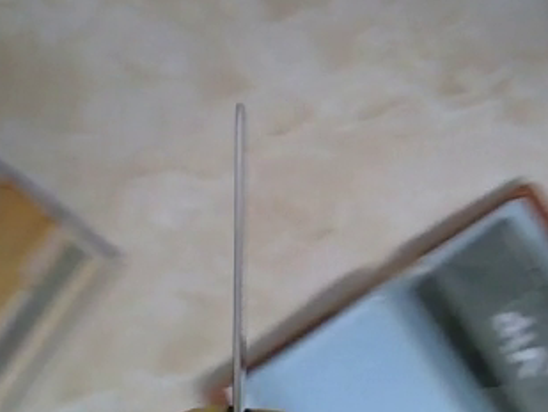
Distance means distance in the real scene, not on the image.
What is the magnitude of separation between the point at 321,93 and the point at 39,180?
4.62 inches

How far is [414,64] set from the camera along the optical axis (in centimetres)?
29.7

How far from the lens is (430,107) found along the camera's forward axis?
0.967ft

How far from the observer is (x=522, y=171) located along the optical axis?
0.296 meters

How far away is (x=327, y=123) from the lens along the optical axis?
28.5 cm

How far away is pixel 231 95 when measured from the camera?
0.280 metres

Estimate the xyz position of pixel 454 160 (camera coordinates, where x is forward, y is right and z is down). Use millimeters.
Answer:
(292, 74, -19)

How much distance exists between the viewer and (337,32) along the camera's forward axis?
0.294m

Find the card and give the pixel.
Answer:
(236, 260)

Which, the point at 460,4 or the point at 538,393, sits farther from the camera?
the point at 460,4

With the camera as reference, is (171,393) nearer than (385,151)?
Yes

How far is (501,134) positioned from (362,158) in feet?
0.203

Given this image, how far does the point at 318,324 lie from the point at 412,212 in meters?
0.060

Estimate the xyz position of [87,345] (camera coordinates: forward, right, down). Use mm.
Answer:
(250, -68, 50)

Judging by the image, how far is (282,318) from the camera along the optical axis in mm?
265

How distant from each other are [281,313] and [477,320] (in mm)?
74

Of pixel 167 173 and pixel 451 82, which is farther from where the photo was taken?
pixel 451 82

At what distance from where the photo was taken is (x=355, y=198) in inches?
11.04
